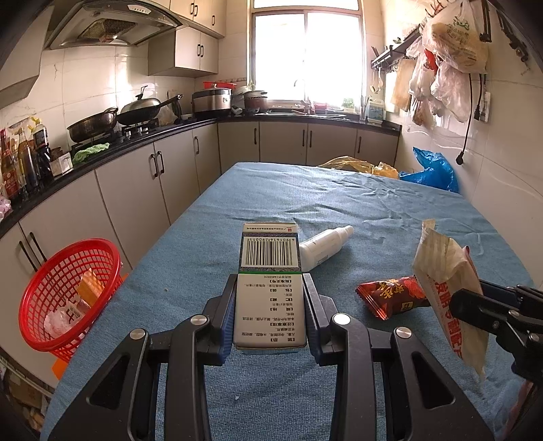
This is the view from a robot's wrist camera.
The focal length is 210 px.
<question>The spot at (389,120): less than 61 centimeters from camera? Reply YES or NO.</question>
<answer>NO</answer>
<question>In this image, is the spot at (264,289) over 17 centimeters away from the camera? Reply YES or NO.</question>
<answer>NO</answer>
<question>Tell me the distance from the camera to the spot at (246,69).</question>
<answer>166.9 centimeters</answer>
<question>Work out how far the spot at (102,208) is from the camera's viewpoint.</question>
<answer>65.6 centimeters</answer>
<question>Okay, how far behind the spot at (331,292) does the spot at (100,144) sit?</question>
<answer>54.0 centimeters</answer>
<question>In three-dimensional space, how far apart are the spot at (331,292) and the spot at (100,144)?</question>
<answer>117.0 centimeters</answer>
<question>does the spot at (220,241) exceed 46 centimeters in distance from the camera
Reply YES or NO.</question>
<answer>NO</answer>
